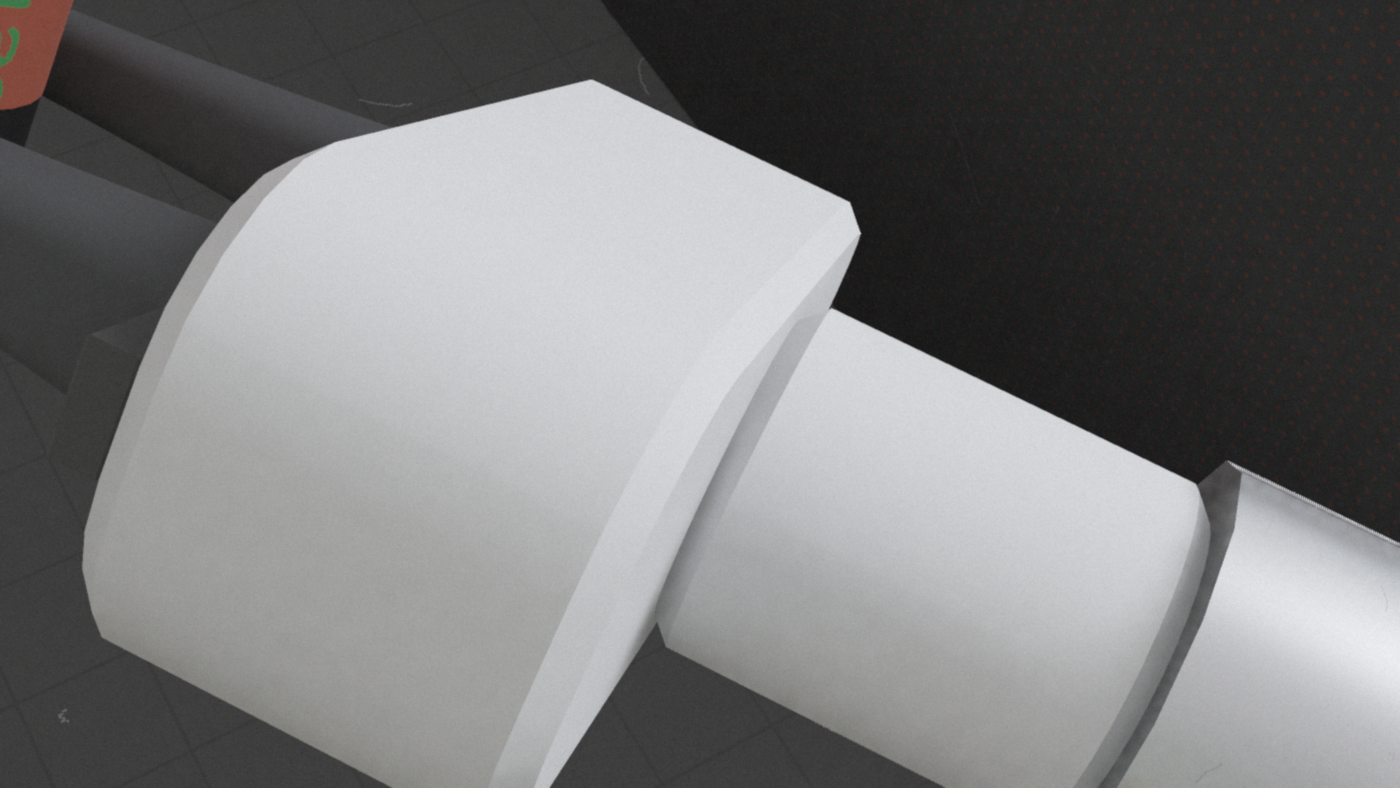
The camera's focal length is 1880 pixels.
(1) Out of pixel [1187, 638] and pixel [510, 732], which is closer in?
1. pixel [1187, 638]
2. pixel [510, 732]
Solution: 2. pixel [510, 732]
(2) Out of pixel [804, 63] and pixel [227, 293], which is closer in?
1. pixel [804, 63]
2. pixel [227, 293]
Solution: 2. pixel [227, 293]
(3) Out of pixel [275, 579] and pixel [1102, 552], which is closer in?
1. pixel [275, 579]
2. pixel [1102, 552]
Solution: 1. pixel [275, 579]
